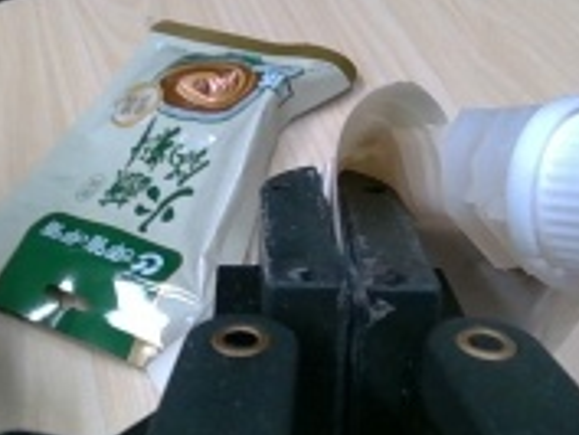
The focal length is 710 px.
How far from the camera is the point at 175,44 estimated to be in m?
0.380

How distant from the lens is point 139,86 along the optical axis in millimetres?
363

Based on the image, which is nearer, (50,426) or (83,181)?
(50,426)

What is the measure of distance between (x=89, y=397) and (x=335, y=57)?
7.57 inches

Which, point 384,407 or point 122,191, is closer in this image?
point 384,407

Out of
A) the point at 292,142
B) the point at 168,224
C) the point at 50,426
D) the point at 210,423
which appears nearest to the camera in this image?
the point at 210,423

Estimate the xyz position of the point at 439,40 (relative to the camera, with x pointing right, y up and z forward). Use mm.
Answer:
(78, 92, 371)

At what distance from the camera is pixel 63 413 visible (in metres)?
0.268

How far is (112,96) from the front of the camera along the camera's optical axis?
0.366 metres

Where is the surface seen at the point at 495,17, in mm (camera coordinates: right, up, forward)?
(109, 106, 376)

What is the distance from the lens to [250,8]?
403 mm

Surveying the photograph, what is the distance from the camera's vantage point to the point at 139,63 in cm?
37.8

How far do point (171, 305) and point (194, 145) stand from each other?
8.3 centimetres

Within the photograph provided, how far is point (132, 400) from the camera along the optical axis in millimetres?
269

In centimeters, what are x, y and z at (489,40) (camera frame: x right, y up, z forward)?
(10.2, 9.1, 36.7)

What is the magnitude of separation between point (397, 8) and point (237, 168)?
14.9 centimetres

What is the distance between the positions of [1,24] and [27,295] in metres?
0.210

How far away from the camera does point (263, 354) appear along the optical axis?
2.76 inches

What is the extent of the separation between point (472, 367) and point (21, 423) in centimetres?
24.0

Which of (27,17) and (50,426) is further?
(27,17)

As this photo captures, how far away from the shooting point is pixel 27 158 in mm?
349

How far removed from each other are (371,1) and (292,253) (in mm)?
336

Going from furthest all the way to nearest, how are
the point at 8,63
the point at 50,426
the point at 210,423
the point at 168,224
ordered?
the point at 8,63
the point at 168,224
the point at 50,426
the point at 210,423
